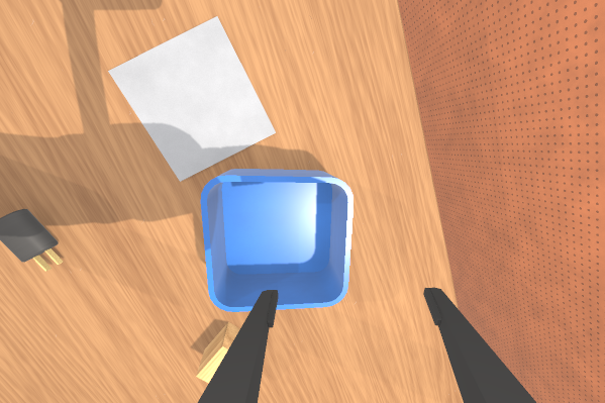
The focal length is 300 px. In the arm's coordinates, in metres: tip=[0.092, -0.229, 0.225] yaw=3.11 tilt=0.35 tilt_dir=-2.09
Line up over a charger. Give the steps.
Charger: at (27, 237)
Spot straight below the gripper: (307, 210)
Offset right in the image ≈ -0.247 m
Offset up in the image ≈ -0.008 m
Image right, in the arm's axes = (cos(yaw), sin(yaw)) = (cos(3.11), sin(3.11)) = (-1.000, 0.032)
Image up, in the arm's axes = (-sin(yaw), cos(yaw)) = (-0.032, -1.000)
Move = offset right × image right + offset up × image up = -0.247 × (-1.000, 0.032) + (-0.008) × (-0.032, -1.000) = (0.247, 0.000) m
Goal = tip + move = (0.092, -0.229) + (0.247, 0.000) = (0.339, -0.229) m
Length of the move = √(0.247² + 0.000²) = 0.247 m
Lined up already (within 0.02 m)? 0.247 ≥ 0.02, so no
